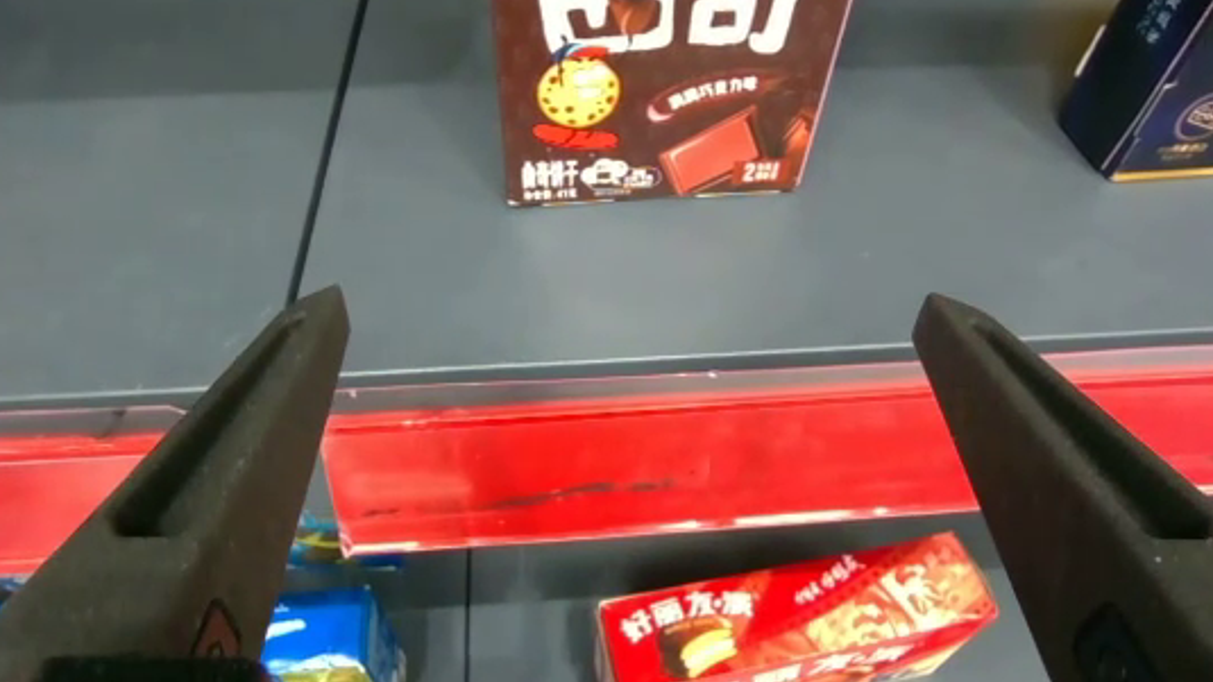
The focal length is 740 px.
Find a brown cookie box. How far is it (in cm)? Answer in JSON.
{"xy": [672, 55], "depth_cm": 18.7}
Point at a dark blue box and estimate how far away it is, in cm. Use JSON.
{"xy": [1200, 44], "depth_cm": 19.6}
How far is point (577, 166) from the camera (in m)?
0.210
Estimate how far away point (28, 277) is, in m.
0.204
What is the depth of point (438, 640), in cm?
55.4
